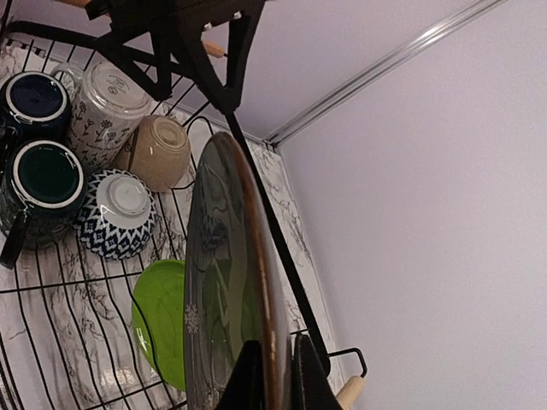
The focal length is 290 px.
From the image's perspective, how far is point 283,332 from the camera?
0.236 feet

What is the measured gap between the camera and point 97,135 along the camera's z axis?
27.0 cm

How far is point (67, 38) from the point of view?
0.225 meters

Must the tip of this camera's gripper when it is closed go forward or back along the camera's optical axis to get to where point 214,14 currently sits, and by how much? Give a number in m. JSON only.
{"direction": "forward", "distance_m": 0.030}

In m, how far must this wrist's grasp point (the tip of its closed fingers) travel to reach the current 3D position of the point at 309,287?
0.554

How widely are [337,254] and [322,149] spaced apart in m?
0.274

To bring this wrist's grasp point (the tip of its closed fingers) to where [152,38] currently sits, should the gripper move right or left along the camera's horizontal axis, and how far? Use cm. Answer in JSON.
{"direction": "left", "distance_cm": 9.4}

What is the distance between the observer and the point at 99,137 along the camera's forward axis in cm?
27.5

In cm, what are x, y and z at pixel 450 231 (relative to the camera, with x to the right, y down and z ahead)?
(36.8, 5.7, 50.7)

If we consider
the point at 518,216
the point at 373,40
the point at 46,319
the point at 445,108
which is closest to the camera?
the point at 46,319

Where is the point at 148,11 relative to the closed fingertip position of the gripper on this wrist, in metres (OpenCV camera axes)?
(-0.058, -0.145, 0.020)

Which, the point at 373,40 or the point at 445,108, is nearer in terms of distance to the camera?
the point at 445,108

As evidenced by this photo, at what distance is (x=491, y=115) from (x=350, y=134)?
0.345m

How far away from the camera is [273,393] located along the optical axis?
0.060 m

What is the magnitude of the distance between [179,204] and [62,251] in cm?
20.6

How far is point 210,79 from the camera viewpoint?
0.494 ft

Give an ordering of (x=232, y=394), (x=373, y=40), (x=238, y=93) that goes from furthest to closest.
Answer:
1. (x=373, y=40)
2. (x=238, y=93)
3. (x=232, y=394)

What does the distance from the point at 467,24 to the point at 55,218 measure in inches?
34.50

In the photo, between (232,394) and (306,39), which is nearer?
(232,394)

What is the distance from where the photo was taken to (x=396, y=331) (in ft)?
1.754

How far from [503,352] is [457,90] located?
557 mm

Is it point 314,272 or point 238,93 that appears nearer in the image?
point 238,93

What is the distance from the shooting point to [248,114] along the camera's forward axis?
74.5 centimetres

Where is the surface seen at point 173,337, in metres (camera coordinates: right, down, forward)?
(-0.100, 0.144, 0.283)

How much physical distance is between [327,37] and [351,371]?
0.743 metres

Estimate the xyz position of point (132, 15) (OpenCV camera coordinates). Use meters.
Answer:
(-0.071, -0.099, 0.122)

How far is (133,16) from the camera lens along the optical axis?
122 mm
